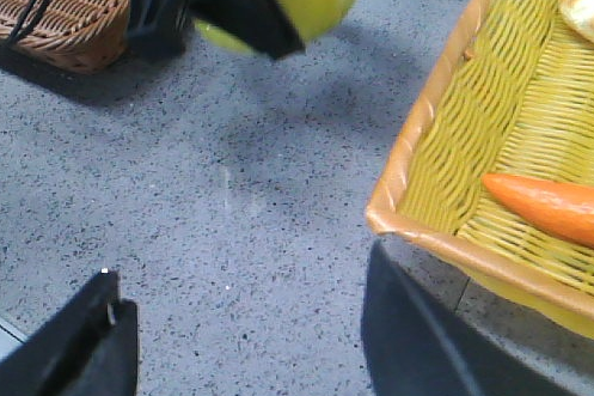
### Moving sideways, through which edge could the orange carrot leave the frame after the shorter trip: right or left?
Right.

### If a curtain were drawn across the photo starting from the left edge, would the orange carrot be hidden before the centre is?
No.

